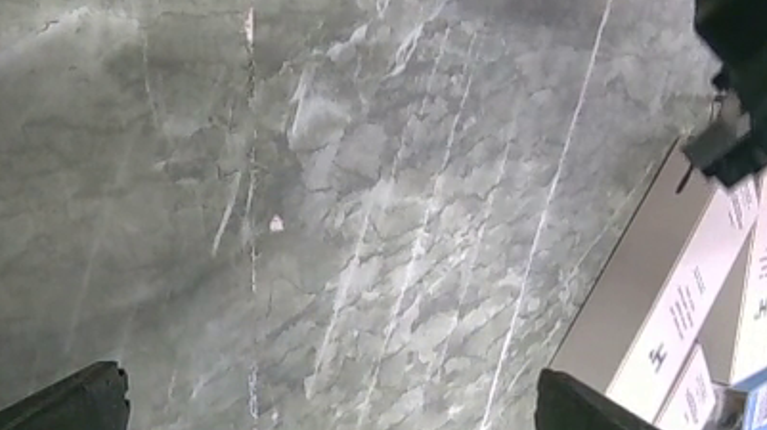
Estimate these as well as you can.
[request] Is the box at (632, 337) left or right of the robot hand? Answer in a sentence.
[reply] To center on the box at (632, 337), the arm must translate right.
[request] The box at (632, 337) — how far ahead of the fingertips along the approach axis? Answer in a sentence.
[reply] The remaining forward travel before the fingers are even with the box at (632, 337) is 12.3 centimetres.
